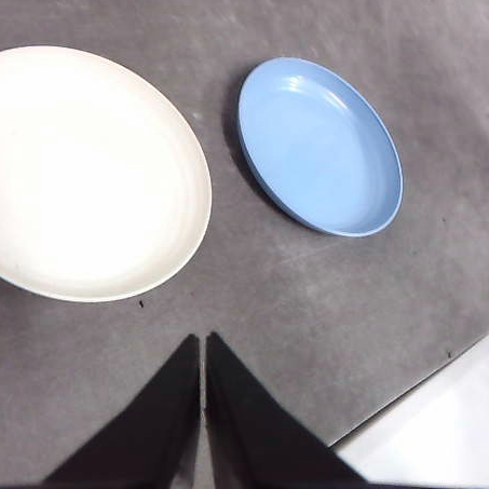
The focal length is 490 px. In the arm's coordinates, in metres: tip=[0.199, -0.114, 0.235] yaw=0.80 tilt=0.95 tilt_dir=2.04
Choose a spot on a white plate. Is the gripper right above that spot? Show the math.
White plate: pixel (67, 175)
Spot straight below the gripper: (55, 446)
Gap right in the picture ≈ -0.021 m, after correcting for the viewing angle (in raw pixels, the point is right of the landing spot)
Gap up in the picture ≈ 0.181 m
Picture right, in the arm's axes = (cos(yaw), sin(yaw)) = (cos(0.80), sin(0.80)) = (0.697, 0.717)
Picture up, in the arm's axes = (-sin(yaw), cos(yaw)) = (-0.717, 0.697)
Move = gap right * picture right + gap up * picture up = -0.021 * (0.697, 0.717) + 0.181 * (-0.717, 0.697) = (-0.144, 0.111) m
New position = tip + move = (0.199, -0.114) + (-0.144, 0.111) = (0.055, -0.003) m
Length of the move = sqrt((-0.144)^2 + 0.111^2) = 0.182 m
Lined up (within 0.02 m)? 0.182 >= 0.02, so no
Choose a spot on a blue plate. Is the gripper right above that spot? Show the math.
Blue plate: pixel (318, 148)
Spot straight below the gripper: (55, 446)
Gap right in the picture ≈ 0.224 m
Gap up in the picture ≈ 0.293 m
Picture right, in the arm's axes = (cos(yaw), sin(yaw)) = (cos(0.80), sin(0.80)) = (0.697, 0.717)
Picture up, in the arm's axes = (-sin(yaw), cos(yaw)) = (-0.717, 0.697)
Move = gap right * picture right + gap up * picture up = 0.224 * (0.697, 0.717) + 0.293 * (-0.717, 0.697) = (-0.054, 0.365) m
New position = tip + move = (0.199, -0.114) + (-0.054, 0.365) = (0.145, 0.251) m
Length of the move = sqrt((-0.054)^2 + 0.365^2) = 0.369 m
Lined up (within 0.02 m)? 0.369 >= 0.02, so no
